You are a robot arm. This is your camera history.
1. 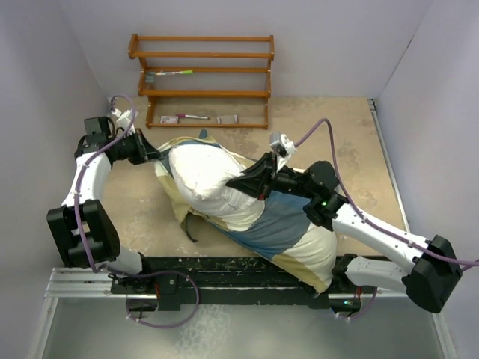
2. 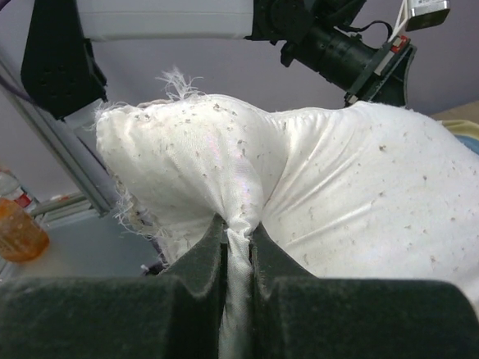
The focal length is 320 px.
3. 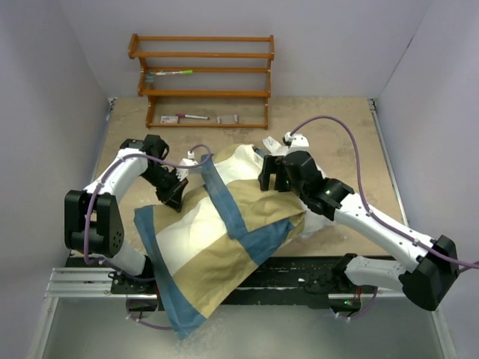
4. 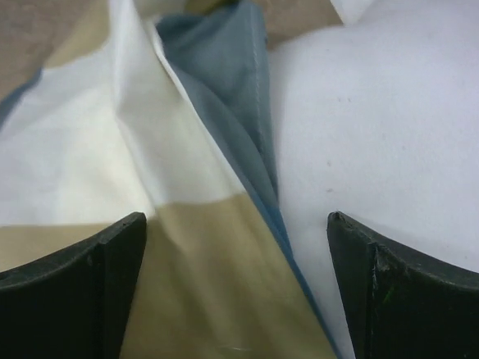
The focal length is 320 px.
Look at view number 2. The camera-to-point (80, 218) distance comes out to 0.859 meters.
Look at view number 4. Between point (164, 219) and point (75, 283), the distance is 0.062 meters.
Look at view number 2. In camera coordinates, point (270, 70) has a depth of 0.662 meters.
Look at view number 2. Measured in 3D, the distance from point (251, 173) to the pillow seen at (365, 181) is 0.070 meters.
